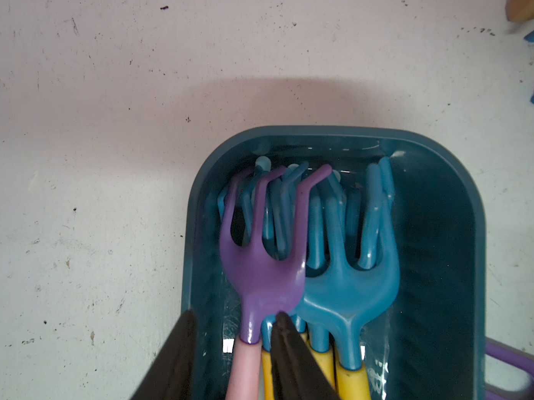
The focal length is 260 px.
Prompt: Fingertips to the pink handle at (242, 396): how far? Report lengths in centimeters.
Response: Around 10.2 centimeters to the pink handle at (242, 396).

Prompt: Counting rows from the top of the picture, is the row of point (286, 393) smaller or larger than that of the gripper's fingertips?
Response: The row number is larger for point (286, 393).

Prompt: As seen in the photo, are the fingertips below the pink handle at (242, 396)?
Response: No.

